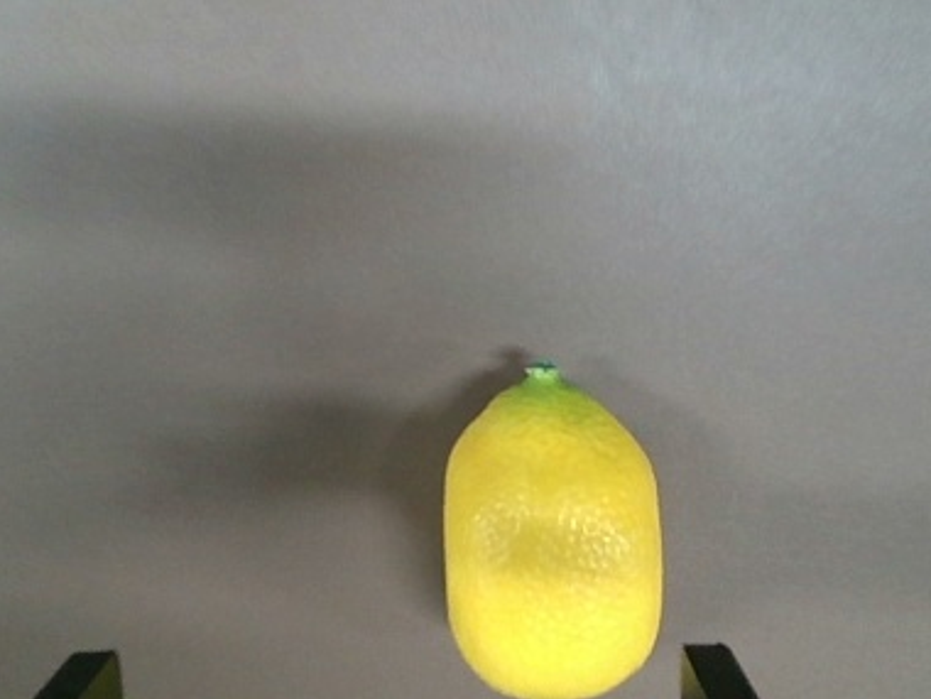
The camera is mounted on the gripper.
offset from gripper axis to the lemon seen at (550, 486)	Right by 0.03 meters, then up by 0.01 meters
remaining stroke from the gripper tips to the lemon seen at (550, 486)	0.07 meters
